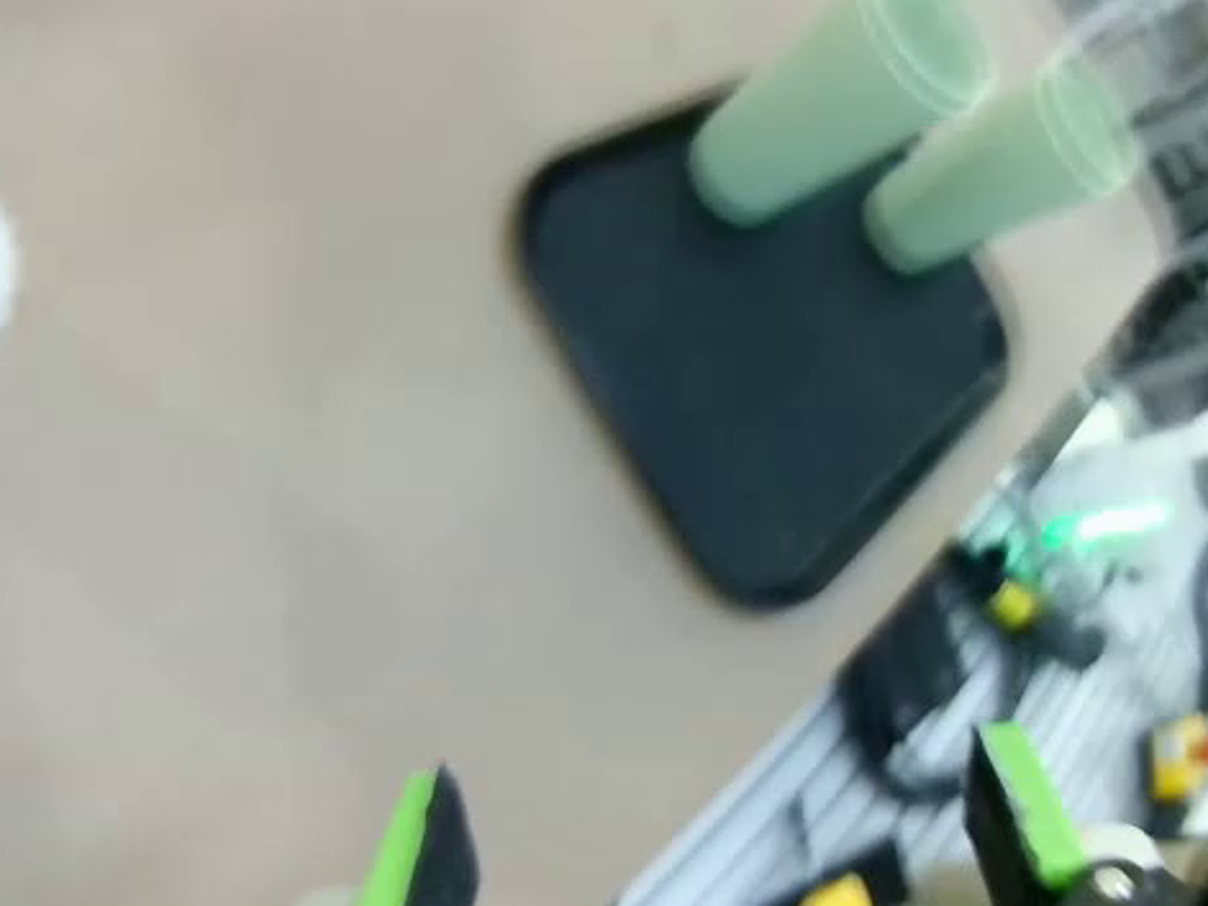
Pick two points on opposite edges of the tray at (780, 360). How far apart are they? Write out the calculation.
Actual size ≈ 26.1 cm
Edge pixels: (647, 120), (893, 512)
Size in the image = sqrt((893 - 647)^2 + (512 - 120)^2) = 463 px
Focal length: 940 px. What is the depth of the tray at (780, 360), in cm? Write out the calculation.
Depth = focal length * actual size / size in the image = 940 * 26.1 / 463 = 53.0 cm
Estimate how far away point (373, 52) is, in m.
0.421
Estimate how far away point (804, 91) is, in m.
0.446
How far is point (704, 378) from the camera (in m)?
0.486
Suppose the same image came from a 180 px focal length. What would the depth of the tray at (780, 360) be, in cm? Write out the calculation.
Depth = focal length * actual size / size in the image = 180 * 26.1 / 463 = 10.1 cm
